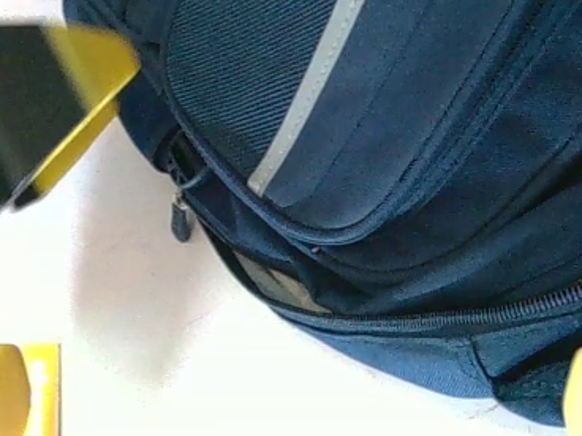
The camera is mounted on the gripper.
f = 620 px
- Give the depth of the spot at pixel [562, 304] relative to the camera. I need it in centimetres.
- about 17.4 cm
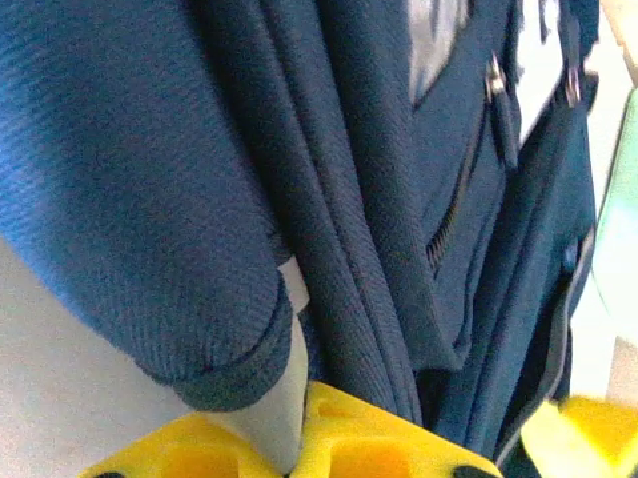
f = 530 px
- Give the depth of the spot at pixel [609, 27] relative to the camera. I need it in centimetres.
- about 55.7 cm
